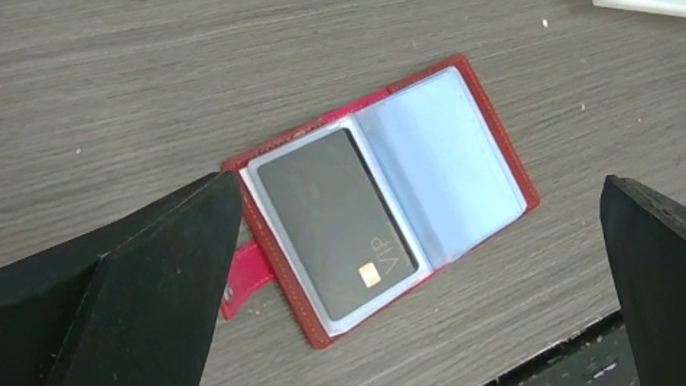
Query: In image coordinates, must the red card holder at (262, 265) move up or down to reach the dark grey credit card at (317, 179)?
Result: up
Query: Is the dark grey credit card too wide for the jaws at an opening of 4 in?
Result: no
